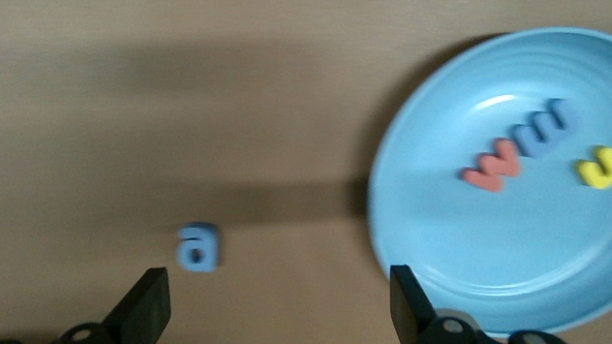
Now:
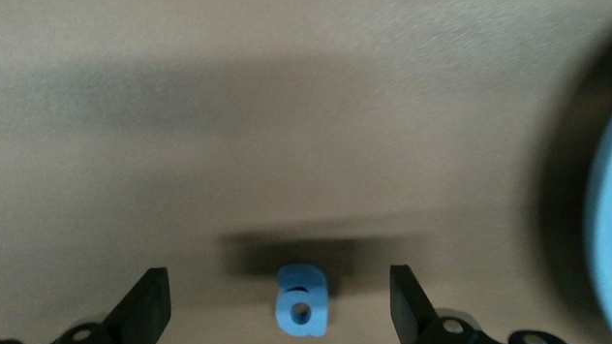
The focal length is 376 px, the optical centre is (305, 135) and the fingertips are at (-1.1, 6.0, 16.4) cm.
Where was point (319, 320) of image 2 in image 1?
[209, 261]
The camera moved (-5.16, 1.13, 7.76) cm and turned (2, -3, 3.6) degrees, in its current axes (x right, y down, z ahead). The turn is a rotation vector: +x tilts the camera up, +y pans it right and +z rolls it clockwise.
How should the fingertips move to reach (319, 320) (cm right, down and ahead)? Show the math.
Match in image 1: (209, 261)
Lens distortion: small
Corrected for the turn = (209, 261) rotated by (-2, 3, -3.6) degrees = (237, 279)
Disparity in x = 237 - 319 = -82 px
Pixels from centre = 237 - 305 = -68 px
Depth = (focal length × move right - pixels from centre × move ahead) / disparity = (376 × (-5.16) - (-68) × 7.76) / (-82) = (-1940.16 - (-527.68)) / (-82) = -1412.48 / (-82) = 17.2 cm
Right of the camera = (x - centre x) × depth / focal length = (319 - 305) × 17.2 / 376 = 0.6 cm
Down from the camera = (y - centre y) × depth / focal length = (320 - 135) × 17.2 / 376 = 8.5 cm
Offset = (right, down, depth) - fingertips = (0.6, 8.5, 17.2) - (-1.1, 6.0, 16.4) = (1.7, 2.5, 0.8) cm
If I closed now, would that point be between the fingertips? no
